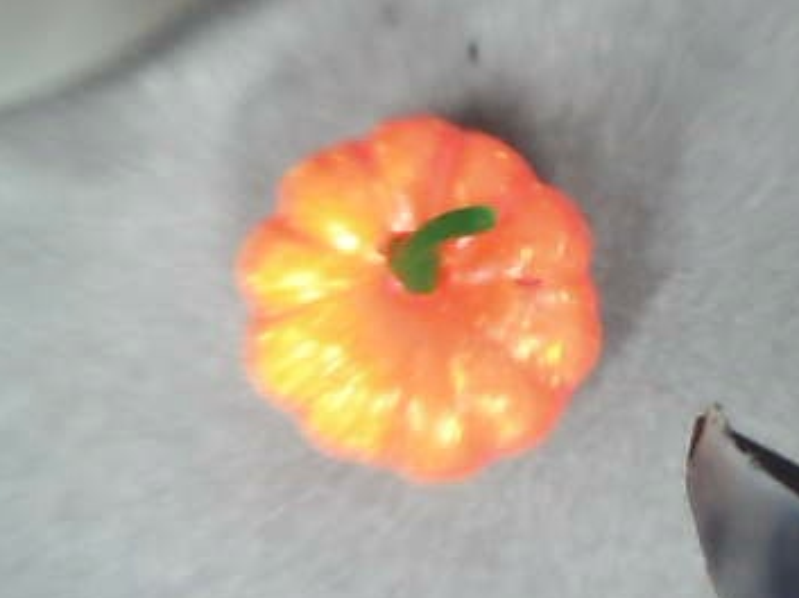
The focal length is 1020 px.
Input: How much more must the gripper move forward for its fingers to be level with the orange pumpkin (centimetres)? Reply in plain English.
Output: 7.8 centimetres from the fingertips.
Input: The orange pumpkin, left of the hand or right of it? Reply in plain English.
Output: I'm going with right.
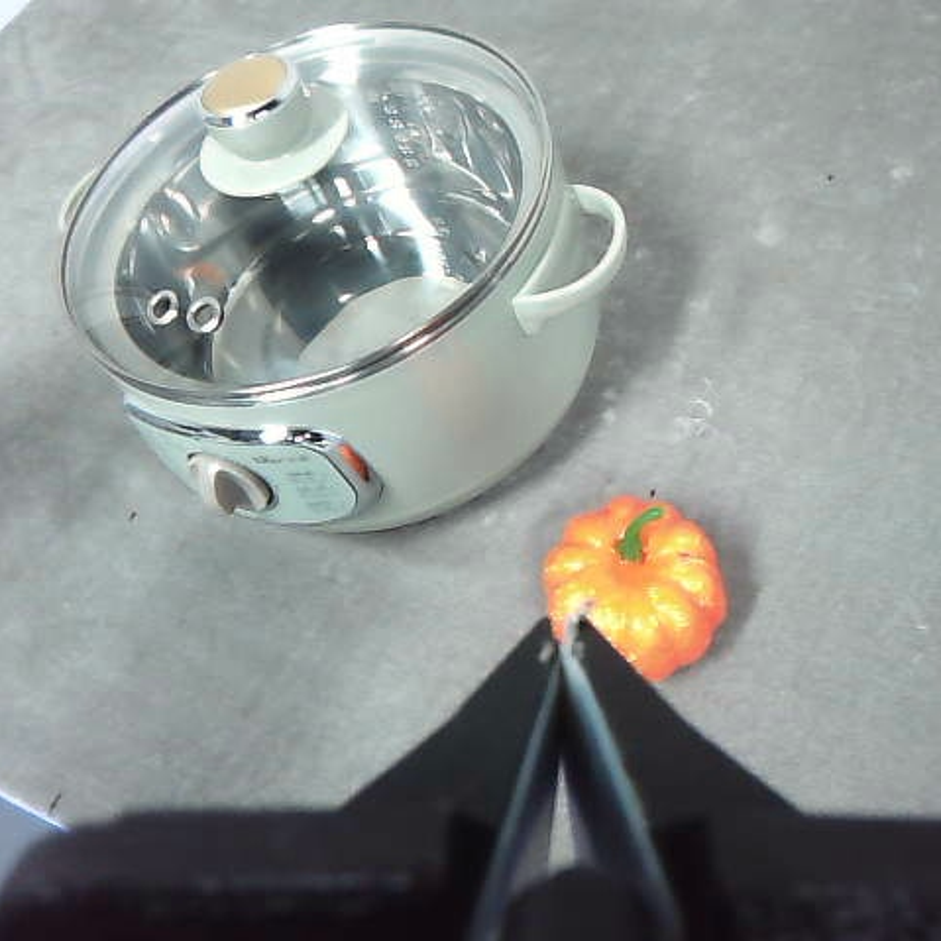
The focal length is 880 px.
Input: How much more must the gripper move forward for its fingers to be level with the orange pumpkin (centimetres)? Reply in plain English.
Output: 22.4 centimetres from the fingertips.
Input: The orange pumpkin, left of the hand or right of it? Reply in plain English.
Output: I'm going with right.
